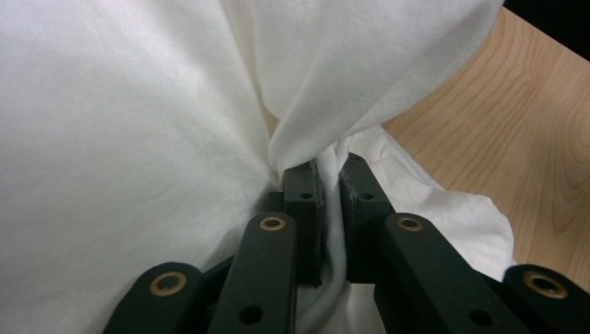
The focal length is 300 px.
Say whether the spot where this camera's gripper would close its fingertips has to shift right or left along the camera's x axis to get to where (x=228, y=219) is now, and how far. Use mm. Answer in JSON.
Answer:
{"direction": "left", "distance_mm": 34}

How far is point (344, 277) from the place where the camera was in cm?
8.5

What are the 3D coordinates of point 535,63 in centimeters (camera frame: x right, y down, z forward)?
(21.5, -9.3, 26.8)

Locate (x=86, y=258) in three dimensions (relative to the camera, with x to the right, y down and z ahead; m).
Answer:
(-0.064, 0.028, 0.091)

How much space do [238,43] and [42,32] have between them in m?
0.078

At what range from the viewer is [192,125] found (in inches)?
4.76

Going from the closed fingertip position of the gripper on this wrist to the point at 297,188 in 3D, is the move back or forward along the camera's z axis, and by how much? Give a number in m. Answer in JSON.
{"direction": "back", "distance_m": 0.027}

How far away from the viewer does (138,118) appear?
0.388 feet

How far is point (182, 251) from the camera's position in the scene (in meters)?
0.098

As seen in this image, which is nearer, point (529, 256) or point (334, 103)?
point (334, 103)

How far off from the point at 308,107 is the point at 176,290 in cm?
5.9

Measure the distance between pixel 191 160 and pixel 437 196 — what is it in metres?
0.117

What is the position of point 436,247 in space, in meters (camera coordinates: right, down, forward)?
(0.030, 0.017, 0.064)

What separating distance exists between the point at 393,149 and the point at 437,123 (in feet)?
0.201

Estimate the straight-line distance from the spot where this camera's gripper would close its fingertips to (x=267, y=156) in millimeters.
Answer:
24

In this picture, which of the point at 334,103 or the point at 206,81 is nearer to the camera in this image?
the point at 334,103

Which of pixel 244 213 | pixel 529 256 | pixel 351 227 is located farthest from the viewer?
pixel 529 256

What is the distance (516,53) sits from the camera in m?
0.270

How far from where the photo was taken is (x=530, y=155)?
20.8 cm

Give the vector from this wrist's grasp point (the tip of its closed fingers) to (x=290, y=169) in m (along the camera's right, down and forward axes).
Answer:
(-0.011, -0.007, -0.013)

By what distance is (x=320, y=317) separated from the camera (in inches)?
3.33

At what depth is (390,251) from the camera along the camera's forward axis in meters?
0.068

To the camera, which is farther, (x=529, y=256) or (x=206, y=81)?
(x=529, y=256)

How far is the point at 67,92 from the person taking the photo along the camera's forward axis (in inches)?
4.50

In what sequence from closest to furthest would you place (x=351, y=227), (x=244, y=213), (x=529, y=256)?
(x=351, y=227), (x=244, y=213), (x=529, y=256)

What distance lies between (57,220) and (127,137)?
1.44 inches

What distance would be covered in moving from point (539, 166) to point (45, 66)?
280 mm
